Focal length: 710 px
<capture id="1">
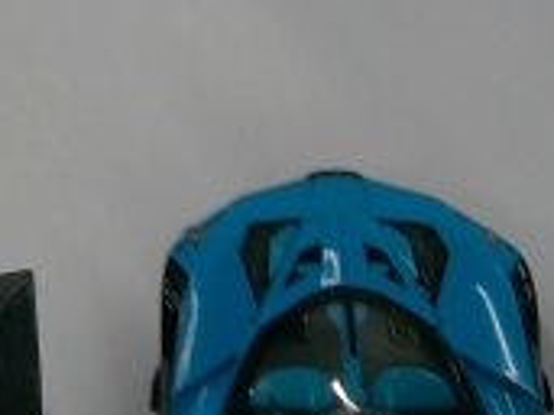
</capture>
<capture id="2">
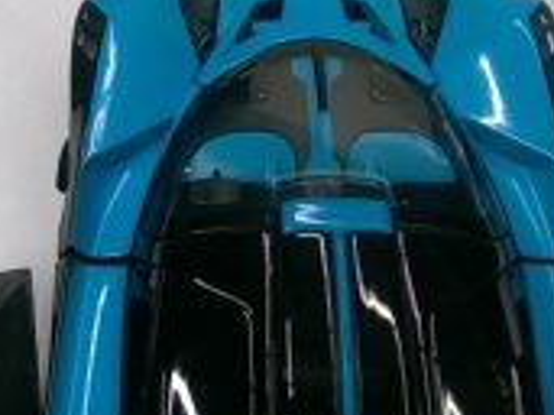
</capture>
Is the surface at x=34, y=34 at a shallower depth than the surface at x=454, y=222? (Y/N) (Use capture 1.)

N

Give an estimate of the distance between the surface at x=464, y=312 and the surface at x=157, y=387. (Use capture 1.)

0.054 metres

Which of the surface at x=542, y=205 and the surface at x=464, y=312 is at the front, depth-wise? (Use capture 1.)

the surface at x=464, y=312

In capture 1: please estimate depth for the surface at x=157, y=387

0.116 metres

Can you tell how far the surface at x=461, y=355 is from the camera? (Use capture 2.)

0.072 metres

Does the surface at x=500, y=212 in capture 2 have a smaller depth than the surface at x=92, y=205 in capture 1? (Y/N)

Y

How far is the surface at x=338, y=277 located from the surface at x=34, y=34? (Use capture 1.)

0.112 metres

